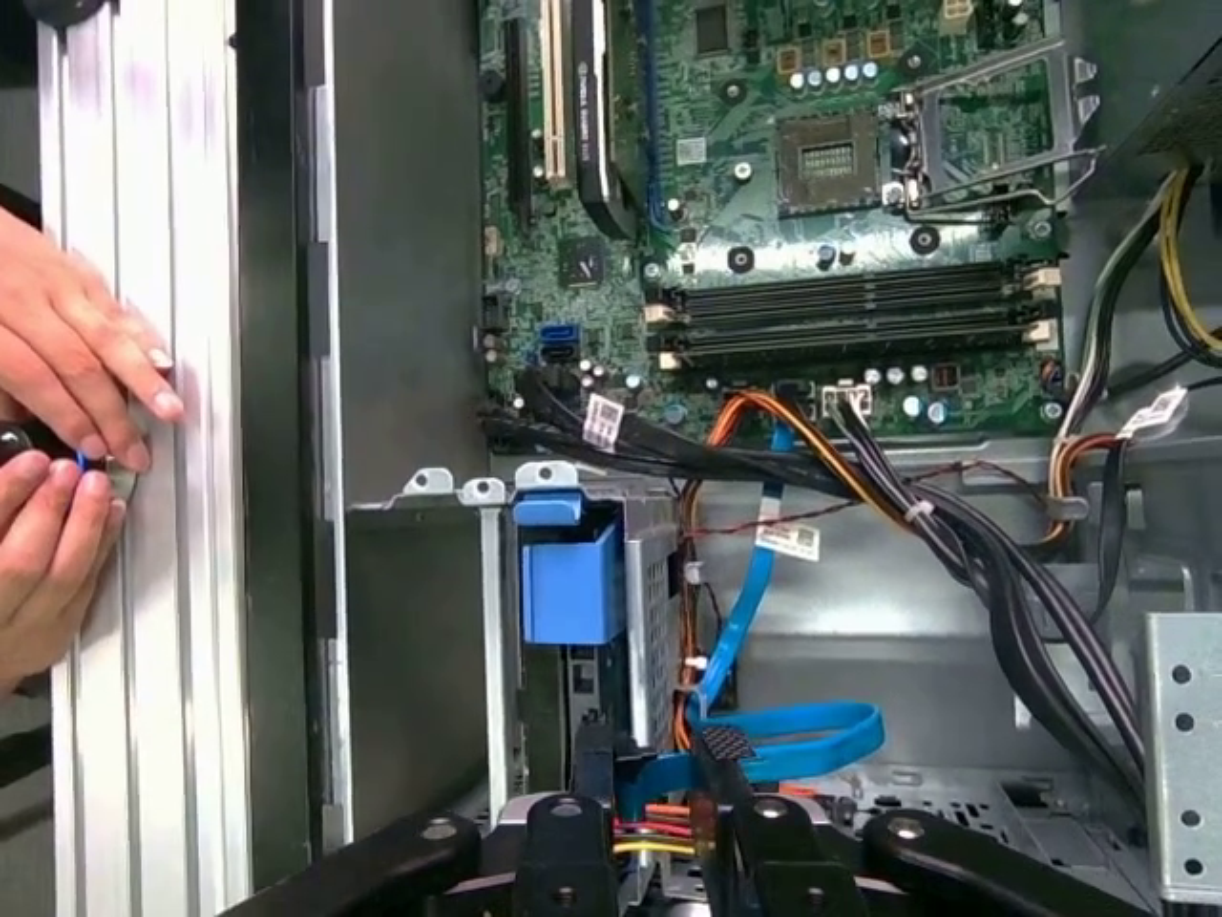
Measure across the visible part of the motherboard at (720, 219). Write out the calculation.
Actual size ≈ 24.8 cm
Edges: (484, 219), (1060, 219)
Apparent size = 1060 - 484 = 576 px
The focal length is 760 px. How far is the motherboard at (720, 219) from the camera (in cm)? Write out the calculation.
Distance = focal length · actual size / apparent size = 760 · 24.8 / 576 = 32.7 cm
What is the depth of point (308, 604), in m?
0.20
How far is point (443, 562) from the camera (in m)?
0.31
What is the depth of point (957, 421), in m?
0.31
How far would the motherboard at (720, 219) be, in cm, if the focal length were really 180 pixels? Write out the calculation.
Distance = focal length · actual size / apparent size = 180 · 24.8 / 576 = 7.8 cm
